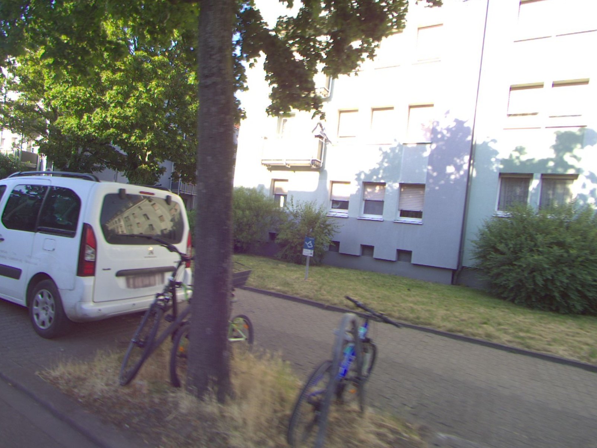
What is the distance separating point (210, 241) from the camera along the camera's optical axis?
2.81 meters

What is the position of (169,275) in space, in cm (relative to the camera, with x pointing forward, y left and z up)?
(480, 171, -66)

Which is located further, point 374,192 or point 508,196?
point 374,192

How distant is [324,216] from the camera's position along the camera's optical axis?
42.9ft

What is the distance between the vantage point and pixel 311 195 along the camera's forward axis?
596 inches

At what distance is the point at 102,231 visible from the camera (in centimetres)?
385

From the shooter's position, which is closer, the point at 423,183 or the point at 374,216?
the point at 423,183

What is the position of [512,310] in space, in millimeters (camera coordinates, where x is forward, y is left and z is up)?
(8429, -4770, -1872)

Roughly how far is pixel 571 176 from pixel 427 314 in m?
8.00

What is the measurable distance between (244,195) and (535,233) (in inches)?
374

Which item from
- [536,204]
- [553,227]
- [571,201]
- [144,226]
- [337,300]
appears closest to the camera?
[144,226]

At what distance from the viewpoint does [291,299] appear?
7533mm

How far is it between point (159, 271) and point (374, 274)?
9.21m

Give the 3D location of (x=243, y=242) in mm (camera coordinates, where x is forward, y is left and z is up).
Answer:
(13421, 2024, -670)

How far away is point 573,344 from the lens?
5.96 meters

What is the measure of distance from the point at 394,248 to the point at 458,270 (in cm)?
217

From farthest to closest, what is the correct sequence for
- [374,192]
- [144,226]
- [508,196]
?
1. [374,192]
2. [508,196]
3. [144,226]

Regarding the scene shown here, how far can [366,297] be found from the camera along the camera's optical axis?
797 centimetres

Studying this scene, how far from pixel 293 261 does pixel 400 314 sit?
21.2ft

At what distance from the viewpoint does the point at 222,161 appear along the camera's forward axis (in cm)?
292

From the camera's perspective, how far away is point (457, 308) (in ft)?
26.0

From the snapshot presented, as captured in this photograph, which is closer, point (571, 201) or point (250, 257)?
point (571, 201)

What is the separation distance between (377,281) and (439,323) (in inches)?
171
